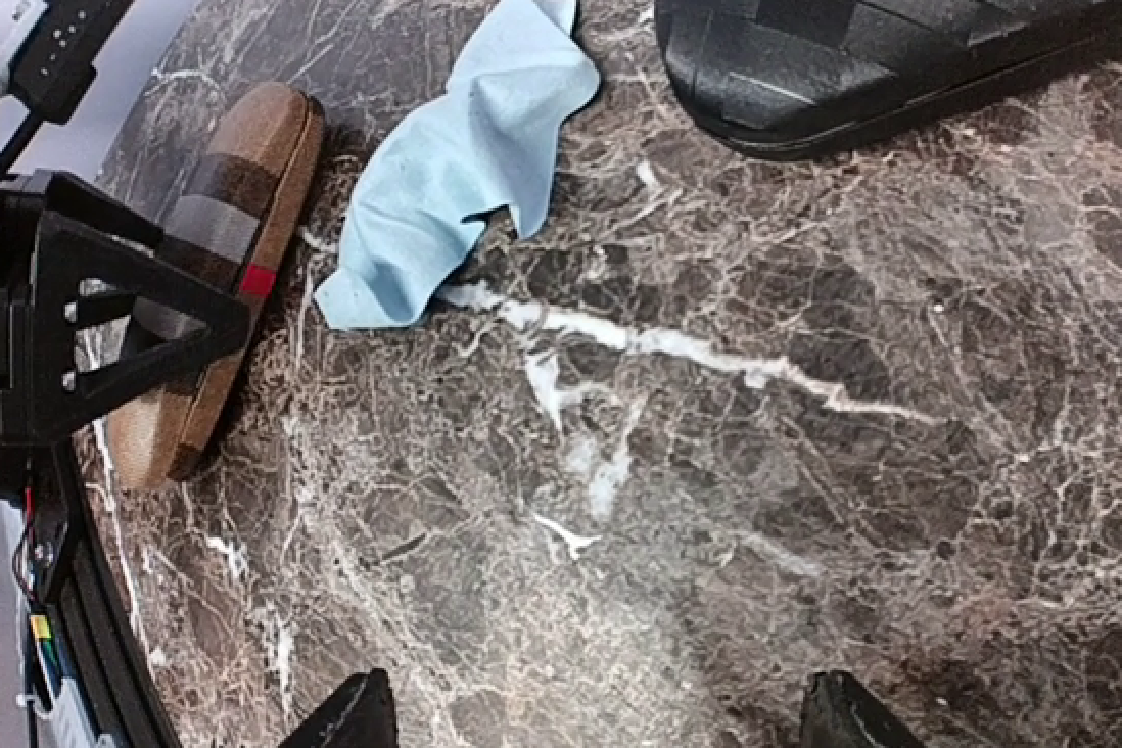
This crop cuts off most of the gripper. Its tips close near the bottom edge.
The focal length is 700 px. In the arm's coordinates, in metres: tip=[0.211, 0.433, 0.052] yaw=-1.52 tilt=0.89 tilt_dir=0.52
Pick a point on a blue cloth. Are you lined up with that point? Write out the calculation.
Blue cloth: at (473, 152)
Spot straight below the gripper: (700, 677)
Offset right in the image ~ -0.044 m
Offset up in the image ~ 0.119 m
Image right, in the arm's axes = (cos(yaw), sin(yaw)) = (cos(-1.52), sin(-1.52)) = (0.051, -0.999)
Image up, in the arm's axes = (-sin(yaw), cos(yaw)) = (0.999, 0.051)
Move = offset right * image right + offset up * image up = -0.044 * (0.051, -0.999) + 0.119 * (0.999, 0.051) = (0.117, 0.050) m
Target = tip + move = (0.211, 0.433) + (0.117, 0.050) = (0.328, 0.483) m
Distance to move = sqrt(0.117**2 + 0.050**2) = 0.127 m
Lined up (within 0.02 m)? 0.127 >= 0.02, so no
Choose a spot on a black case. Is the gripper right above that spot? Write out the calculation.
Black case: at (863, 3)
Spot straight below the gripper: (700, 677)
Offset right in the image ~ 0.052 m
Offset up in the image ~ 0.117 m
Image right, in the arm's axes = (cos(yaw), sin(yaw)) = (cos(-1.52), sin(-1.52)) = (0.051, -0.999)
Image up, in the arm's axes = (-sin(yaw), cos(yaw)) = (0.999, 0.051)
Move = offset right * image right + offset up * image up = 0.052 * (0.051, -0.999) + 0.117 * (0.999, 0.051) = (0.120, -0.046) m
Target = tip + move = (0.211, 0.433) + (0.120, -0.046) = (0.331, 0.387) m
Distance to move = sqrt(0.120**2 + (-0.046)**2) = 0.129 m
Lined up (within 0.02 m)? 0.129 >= 0.02, so no
